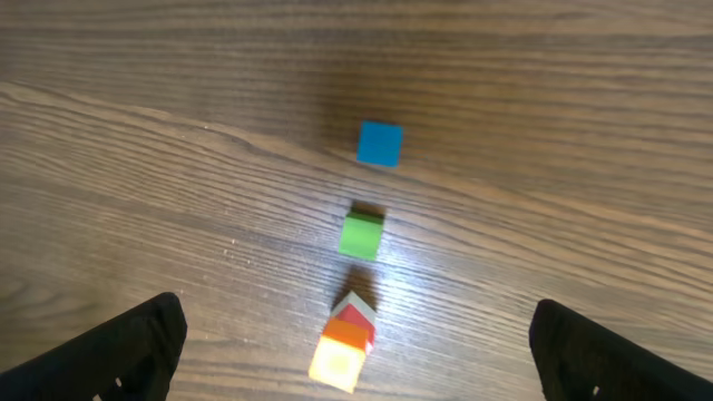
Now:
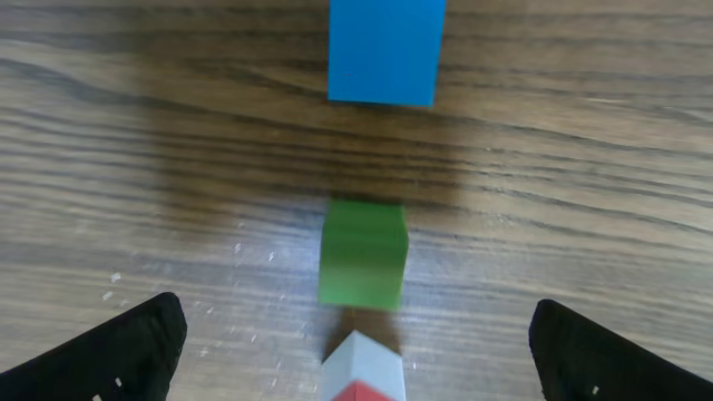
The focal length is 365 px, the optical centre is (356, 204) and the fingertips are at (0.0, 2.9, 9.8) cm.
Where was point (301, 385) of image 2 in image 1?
[316, 327]
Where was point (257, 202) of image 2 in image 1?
[315, 208]
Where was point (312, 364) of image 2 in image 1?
[325, 312]
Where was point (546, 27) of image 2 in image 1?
[450, 145]
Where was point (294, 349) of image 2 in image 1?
[316, 300]
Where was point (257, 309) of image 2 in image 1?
[301, 270]
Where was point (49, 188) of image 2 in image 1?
[219, 190]
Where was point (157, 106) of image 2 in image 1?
[281, 158]
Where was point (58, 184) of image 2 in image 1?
[224, 188]
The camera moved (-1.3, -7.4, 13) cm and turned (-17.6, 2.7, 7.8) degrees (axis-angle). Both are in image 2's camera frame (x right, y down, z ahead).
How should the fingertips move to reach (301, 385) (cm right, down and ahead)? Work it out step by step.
In image 1: (316, 327)
Lens distortion: small
Without the rotation = (316, 327) rotated by (17.6, -2.7, -7.8) degrees = (310, 216)
Shift in y = 216 - 385 = -169 px
Pixels from centre = 216 - 204 = 12 px
Depth = (focal length * move down - pixels from centre * move ahead) / shift = (365 * (-7.4) - 12 * 13) / (-169) = (-2701 - 156) / (-169) = -2857 / (-169) = 16.9 cm
Right of the camera = (x - centre x) * depth / focal length = (301 - 356) * 16.9 / 365 = -2.5 cm
Down from the camera = (y - centre y) * depth / focal length = (385 - 204) * 16.9 / 365 = 8.4 cm
From the fingertips = (right, down, depth) - fingertips = (-2.5, 8.4, 16.9) - (0.0, 2.9, 9.8) = (-2.5, 5.5, 7.1) cm
Between the fingers? no
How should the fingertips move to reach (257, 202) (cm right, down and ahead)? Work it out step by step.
In image 1: (315, 208)
Lens distortion: small
Without the rotation = (315, 208) rotated by (17.6, -2.7, -7.8) degrees = (288, 100)
Shift in y = 100 - 202 = -102 px
Pixels from centre = 100 - 204 = -104 px
Depth = (focal length * move down - pixels from centre * move ahead) / shift = (365 * (-7.4) - (-104) * 13) / (-102) = (-2701 - (-1352)) / (-102) = -1349 / (-102) = 13.2 cm
Right of the camera = (x - centre x) * depth / focal length = (257 - 356) * 13.2 / 365 = -3.6 cm
Down from the camera = (y - centre y) * depth / focal length = (202 - 204) * 13.2 / 365 = -0.1 cm
From the fingertips = (right, down, depth) - fingertips = (-3.6, -0.1, 13.2) - (0.0, 2.9, 9.8) = (-3.6, -3.0, 3.4) cm
Between the fingers? no
